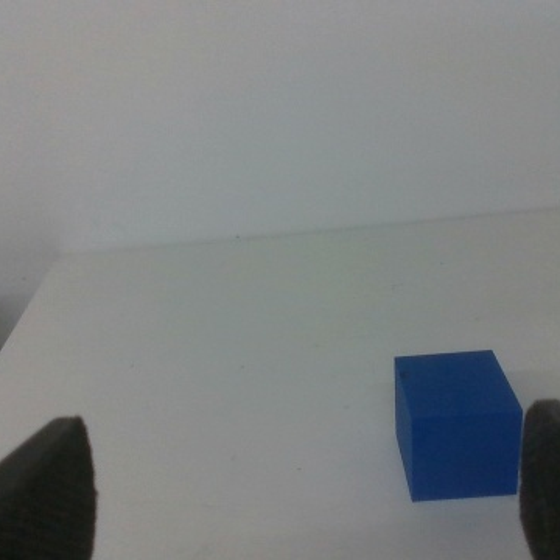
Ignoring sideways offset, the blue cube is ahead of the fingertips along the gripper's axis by 7.2 inches.
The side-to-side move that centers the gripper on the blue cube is 2.9 inches to the right.
